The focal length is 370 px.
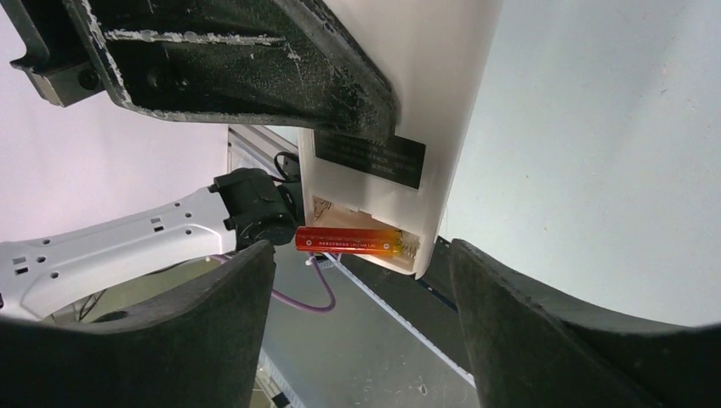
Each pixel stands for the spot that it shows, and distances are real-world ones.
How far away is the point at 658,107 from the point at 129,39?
28.4 centimetres

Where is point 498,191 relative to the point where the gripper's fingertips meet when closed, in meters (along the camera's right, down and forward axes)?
(0.119, -0.029, 0.172)

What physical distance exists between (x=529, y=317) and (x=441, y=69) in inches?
2.34

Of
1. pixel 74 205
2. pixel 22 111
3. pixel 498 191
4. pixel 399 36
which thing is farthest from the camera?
pixel 74 205

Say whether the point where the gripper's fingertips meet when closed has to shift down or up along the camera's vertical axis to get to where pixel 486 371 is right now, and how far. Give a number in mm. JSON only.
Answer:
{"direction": "down", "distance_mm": 32}

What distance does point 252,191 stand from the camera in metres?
0.407

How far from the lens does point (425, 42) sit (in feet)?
0.272

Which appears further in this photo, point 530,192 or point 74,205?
point 74,205

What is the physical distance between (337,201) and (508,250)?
0.790 feet

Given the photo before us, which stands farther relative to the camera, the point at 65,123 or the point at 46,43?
the point at 65,123

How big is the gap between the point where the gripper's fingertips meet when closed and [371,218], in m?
0.016

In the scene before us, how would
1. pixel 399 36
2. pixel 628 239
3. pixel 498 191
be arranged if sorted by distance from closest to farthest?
pixel 399 36 → pixel 628 239 → pixel 498 191

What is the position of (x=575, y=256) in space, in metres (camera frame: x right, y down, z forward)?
(0.166, 0.040, 0.284)

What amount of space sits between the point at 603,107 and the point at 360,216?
8.44 inches

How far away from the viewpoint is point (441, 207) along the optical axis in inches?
4.56

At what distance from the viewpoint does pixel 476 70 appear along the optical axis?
0.085m

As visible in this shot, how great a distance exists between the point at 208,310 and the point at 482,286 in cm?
7.6

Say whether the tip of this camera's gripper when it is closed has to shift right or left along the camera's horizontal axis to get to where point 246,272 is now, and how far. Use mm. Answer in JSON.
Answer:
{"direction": "left", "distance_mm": 35}

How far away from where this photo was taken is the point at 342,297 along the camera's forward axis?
52.4 cm

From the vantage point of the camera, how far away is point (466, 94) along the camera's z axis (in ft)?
0.290

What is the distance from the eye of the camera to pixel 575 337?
0.063m

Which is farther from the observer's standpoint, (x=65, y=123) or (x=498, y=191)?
(x=65, y=123)

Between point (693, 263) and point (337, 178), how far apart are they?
250 millimetres

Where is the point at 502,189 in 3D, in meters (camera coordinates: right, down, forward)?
(0.121, -0.014, 0.318)

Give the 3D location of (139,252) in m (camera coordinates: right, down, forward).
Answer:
(-0.211, 0.044, 0.341)

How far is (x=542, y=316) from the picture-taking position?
7.5 centimetres

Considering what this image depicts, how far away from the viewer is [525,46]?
0.282 metres
